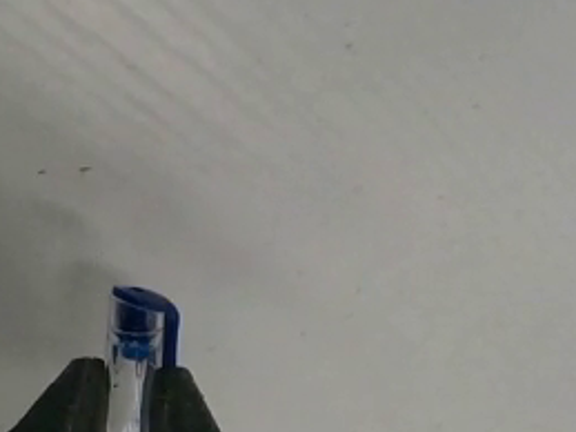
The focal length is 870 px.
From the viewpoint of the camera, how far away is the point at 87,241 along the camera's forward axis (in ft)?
0.510

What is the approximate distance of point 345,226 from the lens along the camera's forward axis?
0.600 ft

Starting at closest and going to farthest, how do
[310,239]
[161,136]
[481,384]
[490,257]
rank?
[161,136] < [310,239] < [490,257] < [481,384]

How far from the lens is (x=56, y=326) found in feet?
0.525

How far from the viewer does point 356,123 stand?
17.3 cm

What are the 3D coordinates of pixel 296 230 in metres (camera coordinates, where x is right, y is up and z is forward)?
(0.001, -0.003, 0.178)

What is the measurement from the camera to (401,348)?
20.8 centimetres

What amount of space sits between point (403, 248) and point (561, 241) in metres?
0.046

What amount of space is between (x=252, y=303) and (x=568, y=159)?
0.079m

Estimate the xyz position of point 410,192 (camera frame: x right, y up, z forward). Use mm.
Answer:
(25, 5, 187)

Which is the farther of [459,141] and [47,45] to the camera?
[459,141]

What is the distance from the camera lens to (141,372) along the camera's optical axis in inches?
5.54

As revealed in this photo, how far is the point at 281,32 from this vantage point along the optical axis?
0.513 ft

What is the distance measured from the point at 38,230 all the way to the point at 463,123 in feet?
0.294

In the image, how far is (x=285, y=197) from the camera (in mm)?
172

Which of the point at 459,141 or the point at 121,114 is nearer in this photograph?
the point at 121,114

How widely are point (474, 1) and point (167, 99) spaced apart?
0.207 feet

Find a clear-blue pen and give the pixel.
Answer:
[136,339]
